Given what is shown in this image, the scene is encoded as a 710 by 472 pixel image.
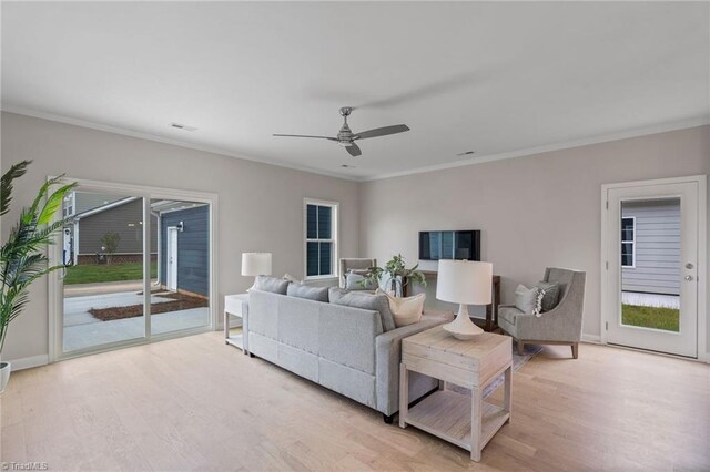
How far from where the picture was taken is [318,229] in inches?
274

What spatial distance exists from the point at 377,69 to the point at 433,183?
382cm

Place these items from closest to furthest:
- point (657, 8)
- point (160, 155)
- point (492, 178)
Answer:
point (657, 8) < point (160, 155) < point (492, 178)

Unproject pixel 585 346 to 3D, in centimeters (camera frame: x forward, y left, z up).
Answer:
(445, -305, -146)

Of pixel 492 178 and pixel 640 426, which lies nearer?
pixel 640 426

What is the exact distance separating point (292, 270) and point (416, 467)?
447cm

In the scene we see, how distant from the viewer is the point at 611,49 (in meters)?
2.46

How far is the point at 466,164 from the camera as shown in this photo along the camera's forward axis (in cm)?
585

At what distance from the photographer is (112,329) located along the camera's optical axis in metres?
4.51

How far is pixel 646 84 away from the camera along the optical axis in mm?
3023

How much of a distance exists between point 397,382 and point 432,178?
14.8 feet

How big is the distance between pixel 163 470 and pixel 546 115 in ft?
15.2

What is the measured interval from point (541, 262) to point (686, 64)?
9.60 ft

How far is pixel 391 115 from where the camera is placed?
148 inches

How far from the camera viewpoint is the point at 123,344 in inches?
170

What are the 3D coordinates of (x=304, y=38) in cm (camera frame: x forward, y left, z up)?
(233, 35, 137)

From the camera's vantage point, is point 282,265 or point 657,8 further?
point 282,265

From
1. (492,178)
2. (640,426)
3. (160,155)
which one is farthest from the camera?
(492,178)

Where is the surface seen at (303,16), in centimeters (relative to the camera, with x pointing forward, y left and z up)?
(210, 32, 138)

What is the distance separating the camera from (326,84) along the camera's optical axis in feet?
9.95

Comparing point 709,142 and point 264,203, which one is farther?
point 264,203

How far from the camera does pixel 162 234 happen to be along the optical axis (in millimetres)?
4805

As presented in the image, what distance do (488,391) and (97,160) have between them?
16.7 ft
